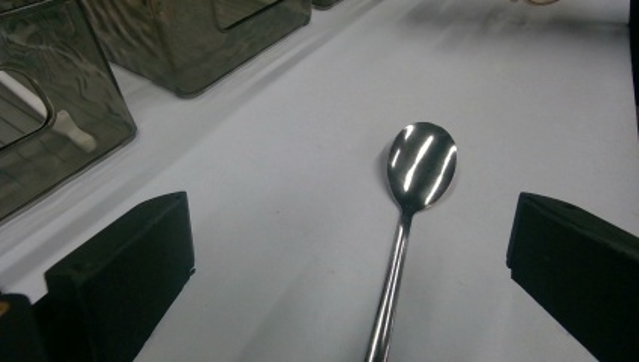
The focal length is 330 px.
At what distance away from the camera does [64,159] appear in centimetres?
15.6

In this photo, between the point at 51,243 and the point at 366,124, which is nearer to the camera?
the point at 51,243

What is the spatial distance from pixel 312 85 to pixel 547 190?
0.529 feet

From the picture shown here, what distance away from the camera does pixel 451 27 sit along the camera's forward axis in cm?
31.1

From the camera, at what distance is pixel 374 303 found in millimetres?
136

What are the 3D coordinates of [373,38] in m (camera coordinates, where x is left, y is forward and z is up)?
(-0.047, 0.285, 0.124)

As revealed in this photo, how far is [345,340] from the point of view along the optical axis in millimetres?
126

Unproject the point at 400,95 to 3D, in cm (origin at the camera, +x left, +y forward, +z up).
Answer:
(-5.7, 23.3, 6.1)

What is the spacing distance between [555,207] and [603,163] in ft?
0.58

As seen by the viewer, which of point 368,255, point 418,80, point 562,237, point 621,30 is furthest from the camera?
point 621,30

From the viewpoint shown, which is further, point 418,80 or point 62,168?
point 418,80

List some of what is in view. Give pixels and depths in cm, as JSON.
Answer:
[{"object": "steel spoon", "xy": [410, 204], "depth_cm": 16.6}]

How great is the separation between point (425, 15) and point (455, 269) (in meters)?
0.27

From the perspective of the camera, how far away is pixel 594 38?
317 millimetres

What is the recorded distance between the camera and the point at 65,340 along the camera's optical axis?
0.164 feet

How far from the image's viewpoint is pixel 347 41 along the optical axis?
277 mm

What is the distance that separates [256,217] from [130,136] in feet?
0.30

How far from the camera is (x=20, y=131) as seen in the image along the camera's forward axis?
0.14 metres
